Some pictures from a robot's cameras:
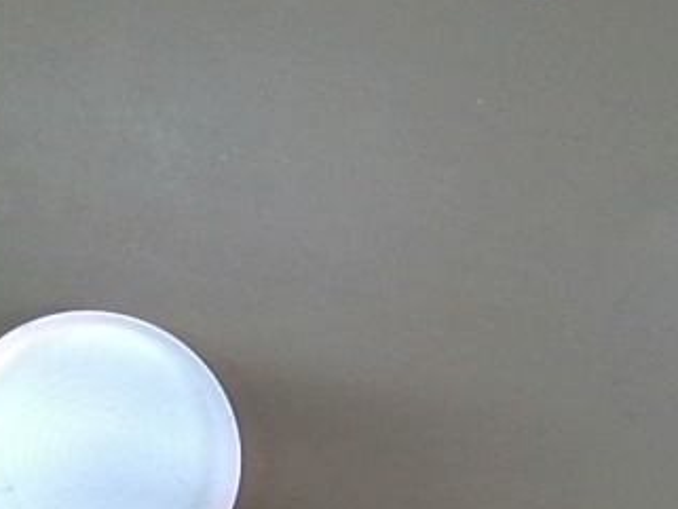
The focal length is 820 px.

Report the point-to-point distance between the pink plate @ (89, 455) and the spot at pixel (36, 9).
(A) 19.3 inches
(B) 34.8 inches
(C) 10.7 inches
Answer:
(C) 10.7 inches
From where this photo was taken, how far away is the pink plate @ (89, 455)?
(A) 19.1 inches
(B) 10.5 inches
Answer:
(A) 19.1 inches
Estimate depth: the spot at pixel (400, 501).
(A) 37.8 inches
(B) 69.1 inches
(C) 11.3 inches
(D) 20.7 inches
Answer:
(D) 20.7 inches
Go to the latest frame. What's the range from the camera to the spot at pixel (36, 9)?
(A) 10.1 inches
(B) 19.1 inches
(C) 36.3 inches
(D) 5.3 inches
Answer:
(B) 19.1 inches
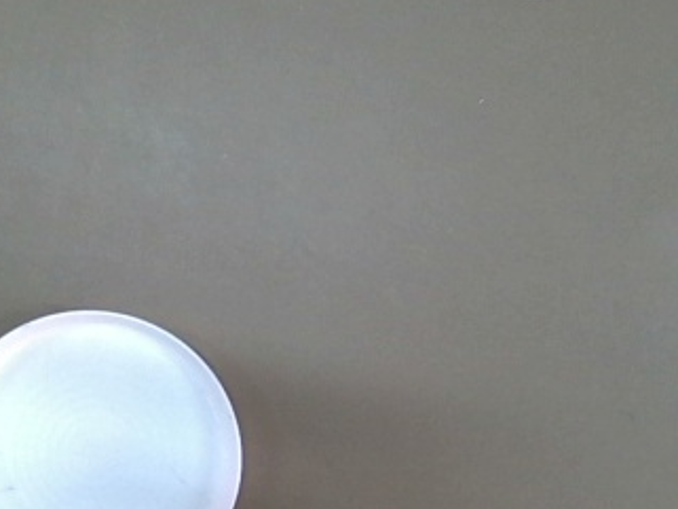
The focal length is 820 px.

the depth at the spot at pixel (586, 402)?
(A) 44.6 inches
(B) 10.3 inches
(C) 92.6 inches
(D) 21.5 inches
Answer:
(D) 21.5 inches
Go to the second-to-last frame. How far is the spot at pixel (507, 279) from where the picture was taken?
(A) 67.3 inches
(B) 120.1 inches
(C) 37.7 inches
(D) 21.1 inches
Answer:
(D) 21.1 inches
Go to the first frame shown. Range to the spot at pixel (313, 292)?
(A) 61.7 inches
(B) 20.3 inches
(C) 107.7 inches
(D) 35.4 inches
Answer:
(B) 20.3 inches
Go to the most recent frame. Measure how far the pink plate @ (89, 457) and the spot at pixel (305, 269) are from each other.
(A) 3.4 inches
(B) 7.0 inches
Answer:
(B) 7.0 inches
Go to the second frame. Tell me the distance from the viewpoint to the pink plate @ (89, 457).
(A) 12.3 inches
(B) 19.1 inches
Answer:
(B) 19.1 inches
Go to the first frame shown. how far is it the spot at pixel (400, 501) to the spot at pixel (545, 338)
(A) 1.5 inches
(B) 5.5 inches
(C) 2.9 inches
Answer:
(B) 5.5 inches
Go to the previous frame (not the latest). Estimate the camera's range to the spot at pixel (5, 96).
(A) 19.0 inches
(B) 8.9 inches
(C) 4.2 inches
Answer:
(A) 19.0 inches
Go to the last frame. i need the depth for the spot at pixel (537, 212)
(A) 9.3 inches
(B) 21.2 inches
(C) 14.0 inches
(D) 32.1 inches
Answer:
(B) 21.2 inches
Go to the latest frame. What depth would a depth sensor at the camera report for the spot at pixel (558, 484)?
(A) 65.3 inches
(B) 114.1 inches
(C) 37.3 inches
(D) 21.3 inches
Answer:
(D) 21.3 inches
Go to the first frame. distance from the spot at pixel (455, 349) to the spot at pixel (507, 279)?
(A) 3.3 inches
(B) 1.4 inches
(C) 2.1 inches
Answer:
(C) 2.1 inches
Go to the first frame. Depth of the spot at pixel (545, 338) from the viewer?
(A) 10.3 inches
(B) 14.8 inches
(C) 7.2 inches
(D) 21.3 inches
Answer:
(D) 21.3 inches
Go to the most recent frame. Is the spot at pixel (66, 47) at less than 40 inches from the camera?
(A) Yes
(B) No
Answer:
(A) Yes
